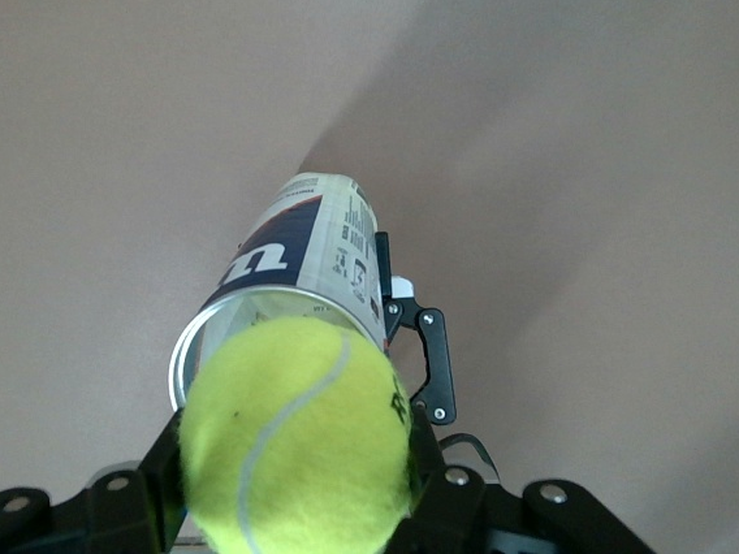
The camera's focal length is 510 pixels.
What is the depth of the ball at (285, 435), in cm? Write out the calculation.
Physical size ≈ 5.9 cm
Edge pixels: (180, 435), (409, 435)
Size in the image = 409 - 180 = 229 px
Depth = focal length * physical size / size in the image = 510 * 5.9 / 229 = 13.1 cm
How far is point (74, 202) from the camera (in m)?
0.372
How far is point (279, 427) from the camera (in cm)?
11.9
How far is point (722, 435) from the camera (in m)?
0.418
